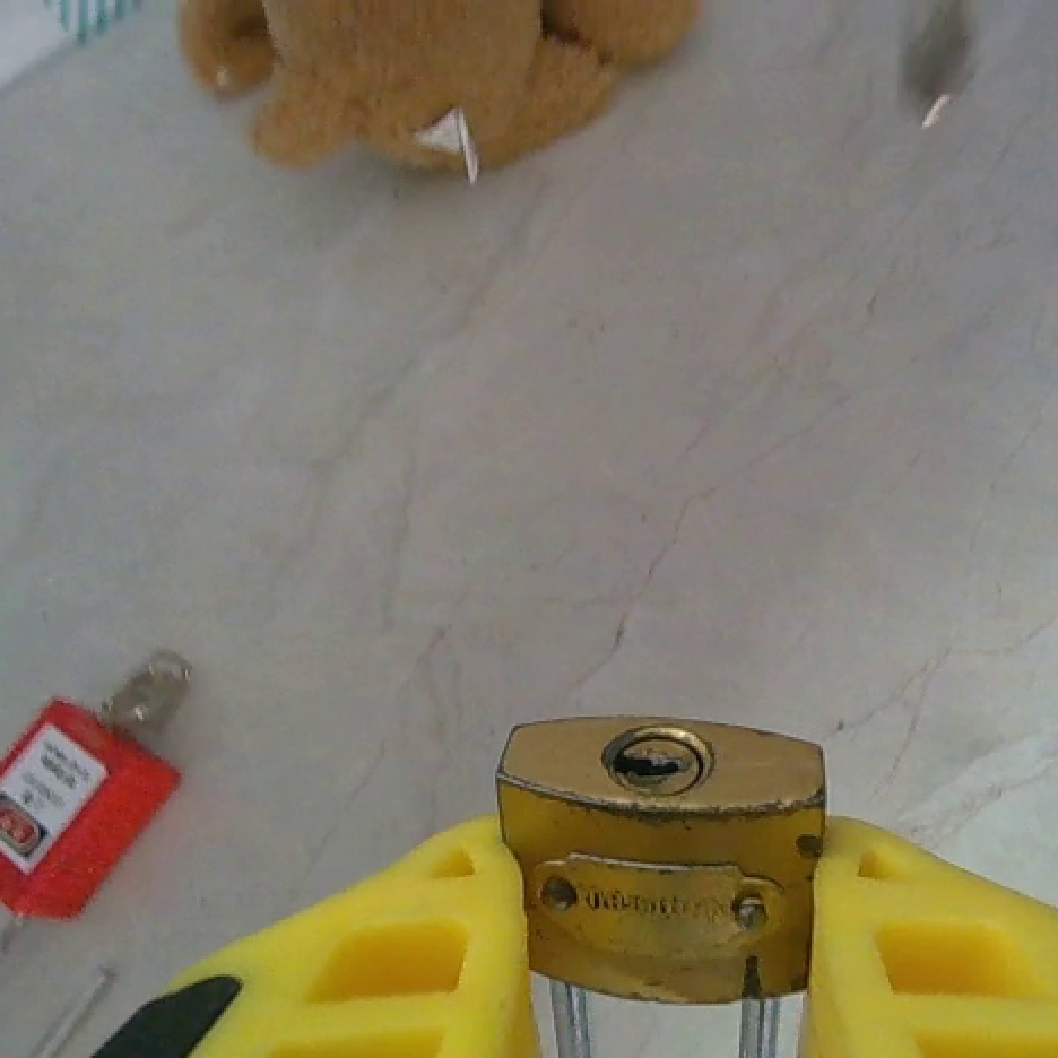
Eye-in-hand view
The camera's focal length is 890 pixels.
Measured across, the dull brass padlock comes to 28 millimetres.
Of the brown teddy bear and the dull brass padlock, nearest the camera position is the dull brass padlock.
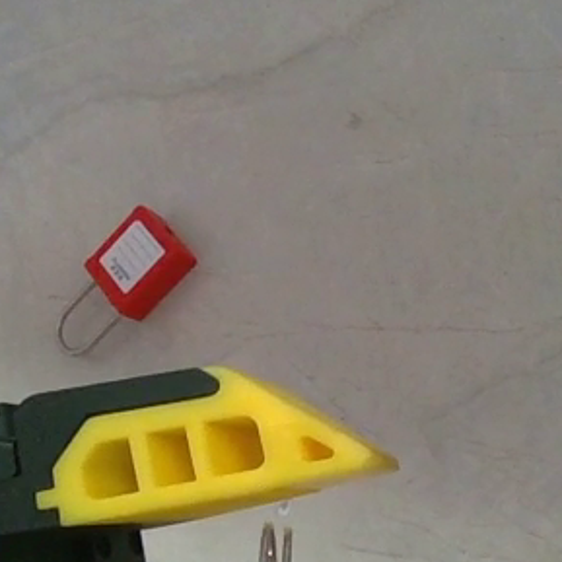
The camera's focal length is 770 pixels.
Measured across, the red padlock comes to 42 millimetres.
